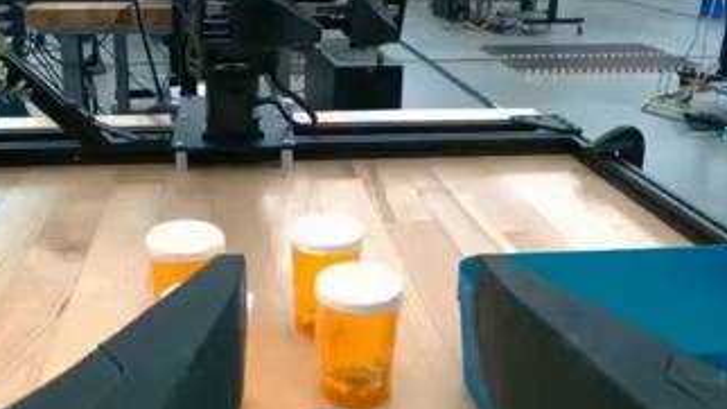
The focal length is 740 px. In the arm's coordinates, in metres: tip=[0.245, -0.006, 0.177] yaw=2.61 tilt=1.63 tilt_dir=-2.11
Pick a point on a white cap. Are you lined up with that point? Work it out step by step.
White cap: at (360, 285)
Going straight down, the gripper lands: below the image
Gap right in the image ≈ 0.022 m
Gap up in the image ≈ 0.246 m
Image right, in the arm's axes = (cos(yaw), sin(yaw)) = (cos(2.61), sin(2.61)) = (-0.862, 0.507)
Image up, in the arm's axes = (-sin(yaw), cos(yaw)) = (-0.507, -0.862)
Move = gap right × image right + gap up × image up = 0.022 × (-0.862, 0.507) + 0.246 × (-0.507, -0.862) = (-0.144, -0.201) m
New position = tip + move = (0.245, -0.006) + (-0.144, -0.201) = (0.101, -0.207) m
Distance to move = √((-0.144)² + (-0.201)²) = 0.247 m
Lined up (within 0.02 m)? 0.247 ≥ 0.02, so no
